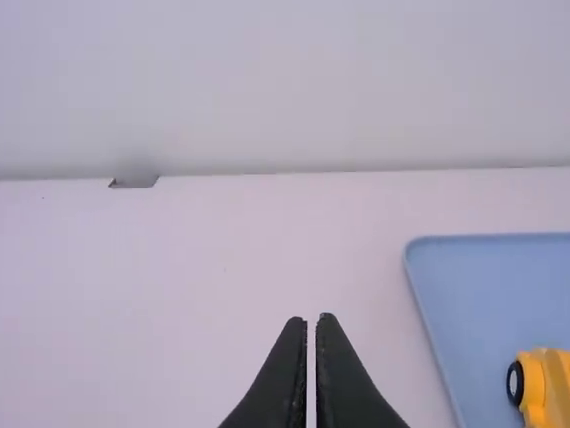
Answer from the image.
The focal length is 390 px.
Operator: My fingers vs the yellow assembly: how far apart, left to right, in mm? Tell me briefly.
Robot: Estimate: 154 mm to the right.
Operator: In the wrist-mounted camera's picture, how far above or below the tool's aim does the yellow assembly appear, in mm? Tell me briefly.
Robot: 140 mm down in the wrist view.
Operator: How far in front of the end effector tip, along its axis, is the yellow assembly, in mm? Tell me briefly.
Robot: Approx. 93 mm.
